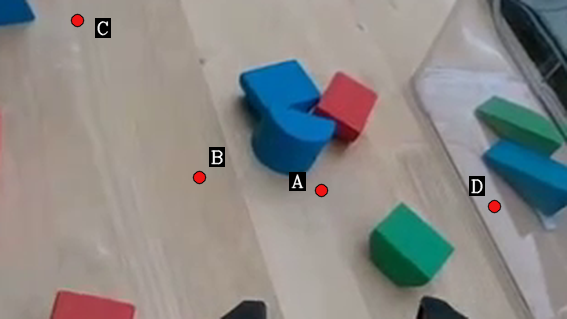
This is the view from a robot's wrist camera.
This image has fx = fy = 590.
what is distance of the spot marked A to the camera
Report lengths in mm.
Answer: Approx. 331 millimetres.
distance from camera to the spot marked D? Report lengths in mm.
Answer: Approx. 375 millimetres.
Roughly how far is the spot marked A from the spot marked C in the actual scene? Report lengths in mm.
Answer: Approx. 166 millimetres.
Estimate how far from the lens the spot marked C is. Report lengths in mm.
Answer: Approx. 341 millimetres.
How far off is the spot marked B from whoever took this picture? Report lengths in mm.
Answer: Approx. 305 millimetres.
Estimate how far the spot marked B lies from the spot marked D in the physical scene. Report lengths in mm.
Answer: Approx. 192 millimetres.
